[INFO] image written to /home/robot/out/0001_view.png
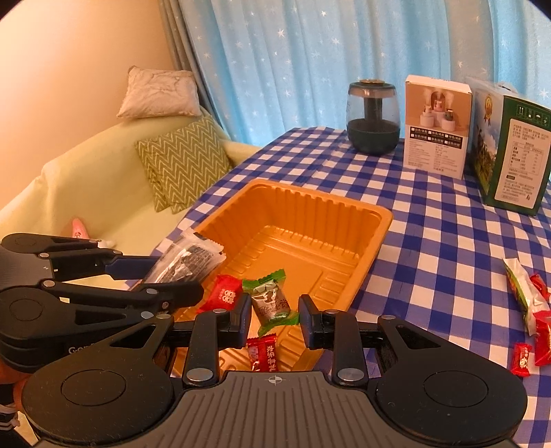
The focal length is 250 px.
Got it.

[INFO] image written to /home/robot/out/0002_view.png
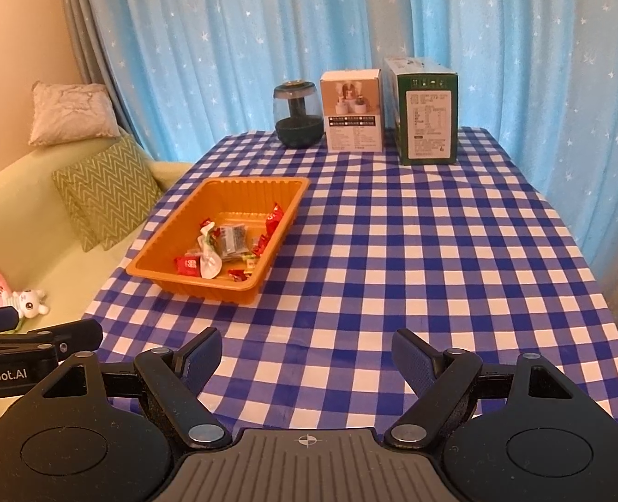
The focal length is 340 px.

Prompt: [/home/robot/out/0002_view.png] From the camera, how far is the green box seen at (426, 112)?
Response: Roughly 62.9 centimeters

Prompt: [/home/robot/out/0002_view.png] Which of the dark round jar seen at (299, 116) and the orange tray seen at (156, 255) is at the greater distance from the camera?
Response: The dark round jar

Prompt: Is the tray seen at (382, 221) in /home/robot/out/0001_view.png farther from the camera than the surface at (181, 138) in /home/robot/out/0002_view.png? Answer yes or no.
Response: No

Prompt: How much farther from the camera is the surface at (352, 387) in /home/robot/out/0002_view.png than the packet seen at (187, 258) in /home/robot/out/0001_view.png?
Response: 16.1 centimeters

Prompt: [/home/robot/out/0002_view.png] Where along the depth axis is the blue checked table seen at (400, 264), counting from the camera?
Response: Roughly 48.5 centimeters

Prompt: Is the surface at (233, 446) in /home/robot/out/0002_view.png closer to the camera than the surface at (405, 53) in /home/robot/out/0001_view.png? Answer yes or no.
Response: Yes

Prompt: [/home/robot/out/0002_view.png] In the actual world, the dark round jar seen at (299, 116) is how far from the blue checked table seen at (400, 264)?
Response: Roughly 52.9 centimeters

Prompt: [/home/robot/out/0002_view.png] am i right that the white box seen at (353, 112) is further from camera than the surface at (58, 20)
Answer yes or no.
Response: No

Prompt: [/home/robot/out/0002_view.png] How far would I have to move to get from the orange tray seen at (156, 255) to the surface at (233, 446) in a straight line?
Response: Roughly 50.4 centimeters

